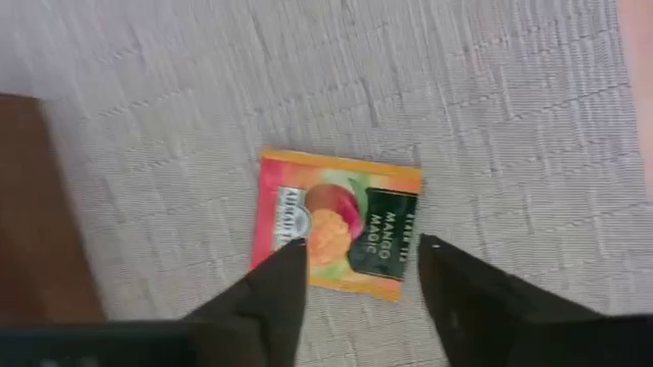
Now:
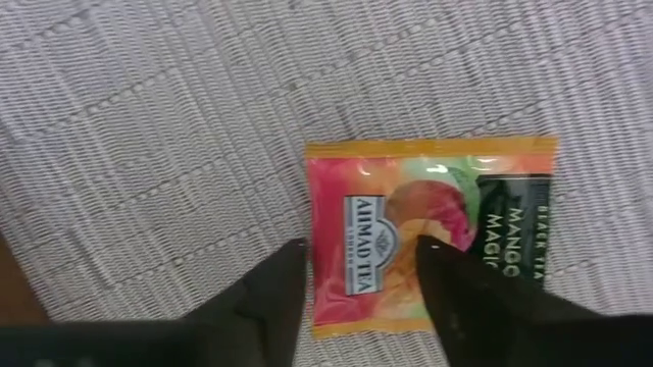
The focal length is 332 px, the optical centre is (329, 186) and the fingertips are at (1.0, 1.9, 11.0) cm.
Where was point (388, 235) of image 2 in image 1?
[304, 217]
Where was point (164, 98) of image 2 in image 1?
[181, 106]
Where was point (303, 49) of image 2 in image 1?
[270, 89]
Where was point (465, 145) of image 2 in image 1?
[364, 165]
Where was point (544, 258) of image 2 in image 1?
[407, 248]
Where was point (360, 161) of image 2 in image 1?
[294, 164]
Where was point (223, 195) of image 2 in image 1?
[207, 173]
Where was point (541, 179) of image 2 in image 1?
[409, 196]
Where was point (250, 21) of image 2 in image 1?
[240, 68]
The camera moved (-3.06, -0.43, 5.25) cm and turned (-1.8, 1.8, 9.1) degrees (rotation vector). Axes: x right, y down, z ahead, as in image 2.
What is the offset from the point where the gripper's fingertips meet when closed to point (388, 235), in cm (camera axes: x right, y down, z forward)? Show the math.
Match in image 1: (304, 217)
Lens distortion: small
With the camera's turn undone = (304, 217) rotated by (1.8, -1.8, -9.1) degrees = (298, 211)
Parallax in x = 298 − 388 = -90 px
Pixels from centre = 298 − 329 = -31 px
Depth = (focal length × move right − pixels from centre × move ahead) ÷ parallax = (332 × (-3.06) − (-31) × 5.25) ÷ (-90) = (-1015.92 − (-162.75)) ÷ (-90) = -853.17 ÷ (-90) = 9.5 cm
Right of the camera = (x − centre x) × depth ÷ focal length = (388 − 329) × 9.5 ÷ 332 = 1.7 cm
Down from the camera = (y − centre y) × depth ÷ focal length = (235 − 186) × 9.5 ÷ 332 = 1.4 cm
From the fingertips = (right, down, depth) − fingertips = (1.7, 1.4, 9.5) − (1.0, 1.9, 11.0) = (0.7, -0.5, -1.5) cm
Would the fingertips close on that exact spot? yes
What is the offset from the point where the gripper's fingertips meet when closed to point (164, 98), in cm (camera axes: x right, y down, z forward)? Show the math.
Match in image 1: (181, 106)
Lens distortion: small
With the camera's turn undone = (181, 106) rotated by (1.8, -1.8, -9.1) degrees = (155, 120)
Parallax in y = 120 − 98 = 22 px
Pixels from centre = 120 − 186 = -66 px
Depth = (focal length × move down − pixels from centre × move ahead) ÷ parallax = (332 × (-0.43) − (-66) × 5.25) ÷ 22 = (-142.76 − (-346.5)) ÷ 22 = 203.74 ÷ 22 = 9.3 cm
Right of the camera = (x − centre x) × depth ÷ focal length = (164 − 329) × 9.3 ÷ 332 = -4.6 cm
Down from the camera = (y − centre y) × depth ÷ focal length = (98 − 186) × 9.3 ÷ 332 = -2.5 cm
From the fingertips = (right, down, depth) − fingertips = (-4.6, -2.5, 9.3) − (1.0, 1.9, 11.0) = (-5.6, -4.4, -1.7) cm
Would the fingertips close on that exact spot? no
